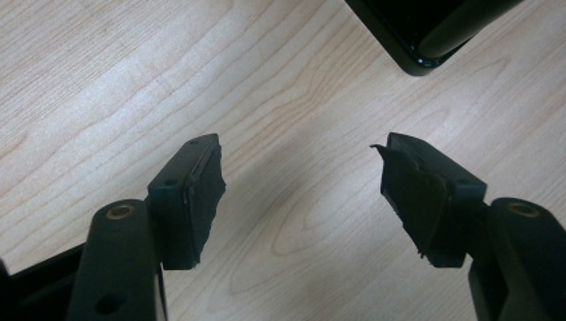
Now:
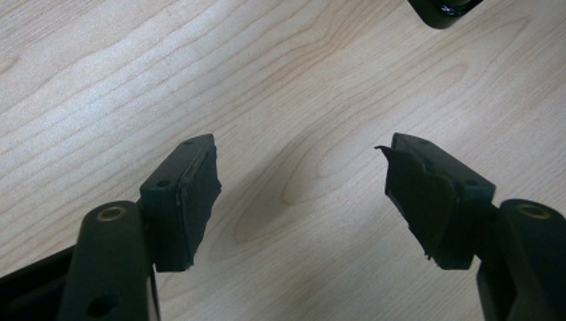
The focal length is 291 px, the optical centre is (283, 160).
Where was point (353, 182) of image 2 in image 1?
[339, 230]
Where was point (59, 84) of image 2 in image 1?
[64, 156]
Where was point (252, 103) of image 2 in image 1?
[241, 162]
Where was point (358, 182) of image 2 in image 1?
[345, 230]
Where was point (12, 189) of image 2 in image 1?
[27, 254]
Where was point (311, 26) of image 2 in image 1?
[294, 83]
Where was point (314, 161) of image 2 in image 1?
[301, 212]
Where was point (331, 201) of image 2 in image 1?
[320, 249]
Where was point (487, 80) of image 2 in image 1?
[469, 123]
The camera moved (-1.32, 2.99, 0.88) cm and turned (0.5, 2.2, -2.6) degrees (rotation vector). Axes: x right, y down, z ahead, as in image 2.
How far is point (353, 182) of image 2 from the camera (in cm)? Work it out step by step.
In image 1: (339, 230)
Lens distortion: small
Without the rotation = (339, 230) rotated by (-0.5, -2.2, 2.6) degrees = (324, 234)
Shift in y = 234 - 182 = 52 px
Pixels from centre = 234 - 160 = 74 px
Depth = (focal length * move down - pixels from centre * move ahead) / shift = (291 * 2.99 - 74 * 0.88) / 52 = (870.09 - 65.12) / 52 = 804.97 / 52 = 15.5 cm
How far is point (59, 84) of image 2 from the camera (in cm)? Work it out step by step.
In image 1: (64, 156)
Lens distortion: small
Without the rotation = (64, 156) rotated by (-0.5, -2.2, 2.6) degrees = (46, 148)
Shift in y = 148 - 84 = 64 px
Pixels from centre = 148 - 160 = -12 px
Depth = (focal length * move down - pixels from centre * move ahead) / shift = (291 * 2.99 - (-12) * 0.88) / 64 = (870.09 - (-10.56)) / 64 = 880.65 / 64 = 13.8 cm
